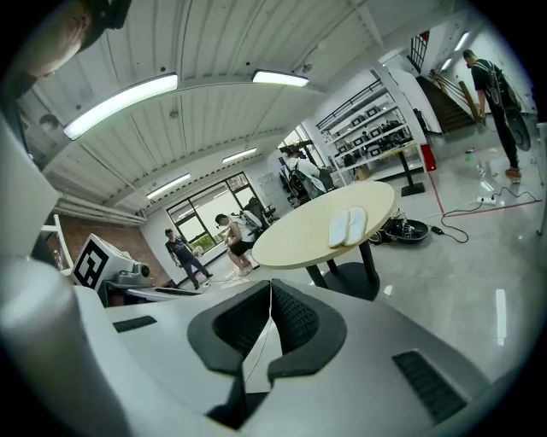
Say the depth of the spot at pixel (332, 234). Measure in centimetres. 47.9
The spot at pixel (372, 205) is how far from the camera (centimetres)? 52.3
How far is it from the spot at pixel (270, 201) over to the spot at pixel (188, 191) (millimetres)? 3272
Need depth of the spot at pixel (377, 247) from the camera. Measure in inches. 44.9
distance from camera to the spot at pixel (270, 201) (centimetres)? 539.6
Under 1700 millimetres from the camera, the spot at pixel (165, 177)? No.
